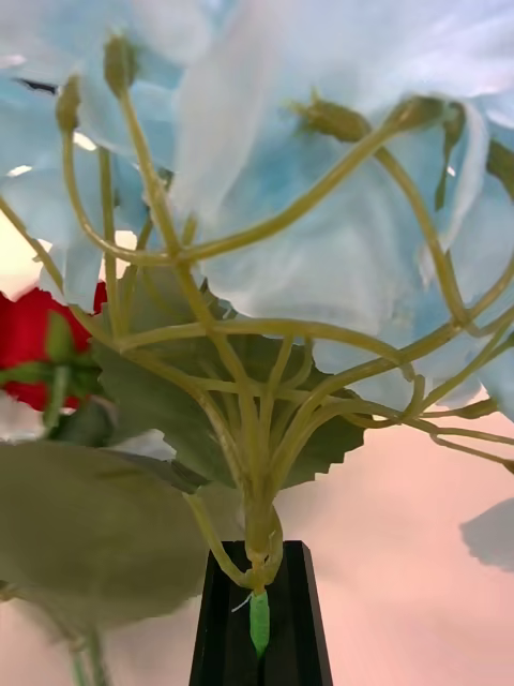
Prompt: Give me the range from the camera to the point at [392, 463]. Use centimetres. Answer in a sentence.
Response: From the viewpoint of this photo, the point at [392, 463] is 22.3 centimetres away.

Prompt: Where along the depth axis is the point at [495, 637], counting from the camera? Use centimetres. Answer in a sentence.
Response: The camera is separated from the point at [495, 637] by 18.6 centimetres.

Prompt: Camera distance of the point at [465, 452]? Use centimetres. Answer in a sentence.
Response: Measured from the camera, the point at [465, 452] is 21.2 centimetres away.

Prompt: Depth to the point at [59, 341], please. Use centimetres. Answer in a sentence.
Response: The z-distance from the camera to the point at [59, 341] is 25.1 centimetres.

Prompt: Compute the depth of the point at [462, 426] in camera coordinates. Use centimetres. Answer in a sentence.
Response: As far as I can tell, the point at [462, 426] is 21.6 centimetres from the camera.

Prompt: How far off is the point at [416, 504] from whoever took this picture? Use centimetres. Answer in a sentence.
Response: The depth of the point at [416, 504] is 21.3 centimetres.

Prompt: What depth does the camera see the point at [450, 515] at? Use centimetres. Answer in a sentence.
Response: The estimated depth of the point at [450, 515] from the camera is 20.6 centimetres.

